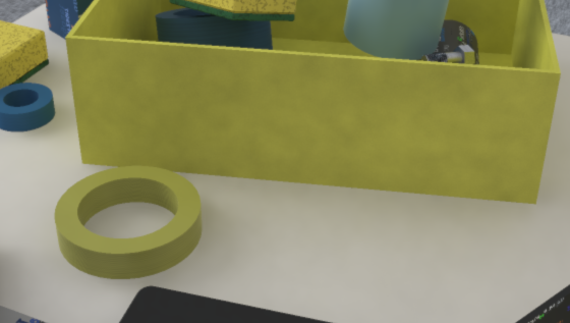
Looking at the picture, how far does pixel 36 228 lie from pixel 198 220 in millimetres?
129

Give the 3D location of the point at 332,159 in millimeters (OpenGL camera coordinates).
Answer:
(38, 2, -749)

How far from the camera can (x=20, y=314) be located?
620 mm

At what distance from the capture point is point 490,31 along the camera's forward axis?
0.942m

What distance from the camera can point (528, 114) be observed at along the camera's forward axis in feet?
2.299

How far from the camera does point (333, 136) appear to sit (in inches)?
29.00

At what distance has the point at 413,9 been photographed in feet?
2.563

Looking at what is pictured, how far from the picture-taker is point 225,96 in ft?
2.395

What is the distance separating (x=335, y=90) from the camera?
0.713m

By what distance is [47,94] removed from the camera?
0.848 metres

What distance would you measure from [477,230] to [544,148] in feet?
0.269

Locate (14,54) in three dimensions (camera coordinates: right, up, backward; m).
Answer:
(-0.259, 0.103, -0.880)

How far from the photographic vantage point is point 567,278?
2.203 ft

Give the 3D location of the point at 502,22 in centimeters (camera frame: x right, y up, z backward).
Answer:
(22.2, 14.1, -93.5)
